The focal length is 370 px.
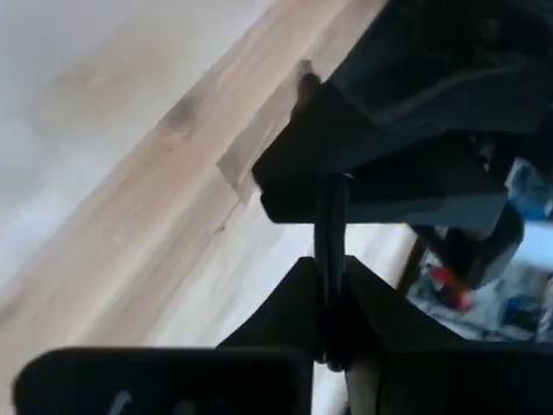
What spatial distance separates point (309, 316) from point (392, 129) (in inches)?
2.30

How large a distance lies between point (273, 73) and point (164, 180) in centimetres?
10.9

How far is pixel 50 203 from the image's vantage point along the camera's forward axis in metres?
0.159

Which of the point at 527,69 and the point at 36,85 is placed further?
the point at 36,85

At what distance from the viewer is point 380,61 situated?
0.109m

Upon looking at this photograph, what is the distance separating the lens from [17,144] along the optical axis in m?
0.146

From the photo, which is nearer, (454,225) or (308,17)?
(454,225)

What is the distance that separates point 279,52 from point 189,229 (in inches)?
5.29

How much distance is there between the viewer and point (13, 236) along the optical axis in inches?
5.90

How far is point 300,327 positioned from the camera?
65 mm

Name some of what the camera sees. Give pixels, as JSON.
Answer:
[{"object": "black cable", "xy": [332, 225]}]

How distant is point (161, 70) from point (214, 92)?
3.6 centimetres

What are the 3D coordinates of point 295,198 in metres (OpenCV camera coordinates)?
(0.005, -0.002, 0.105)

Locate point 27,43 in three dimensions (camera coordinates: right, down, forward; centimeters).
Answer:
(-9.6, -6.3, 14.4)

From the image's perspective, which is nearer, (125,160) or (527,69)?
(527,69)

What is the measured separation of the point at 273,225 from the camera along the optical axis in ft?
0.912

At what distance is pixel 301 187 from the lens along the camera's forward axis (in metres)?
0.104

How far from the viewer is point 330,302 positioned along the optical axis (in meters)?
0.088
